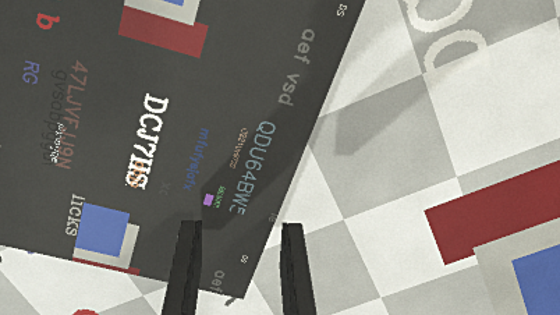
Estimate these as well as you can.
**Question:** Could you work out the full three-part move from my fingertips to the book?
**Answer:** 4.4 centimetres left, then 5.8 centimetres up, then 0.6 centimetres forward

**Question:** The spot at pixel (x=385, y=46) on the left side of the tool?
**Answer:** nope

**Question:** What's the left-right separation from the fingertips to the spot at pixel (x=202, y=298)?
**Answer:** 1.8 centimetres left

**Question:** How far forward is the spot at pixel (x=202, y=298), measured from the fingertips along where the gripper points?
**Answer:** approximately 3.9 centimetres

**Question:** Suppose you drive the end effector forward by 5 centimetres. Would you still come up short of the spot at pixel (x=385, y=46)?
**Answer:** nope

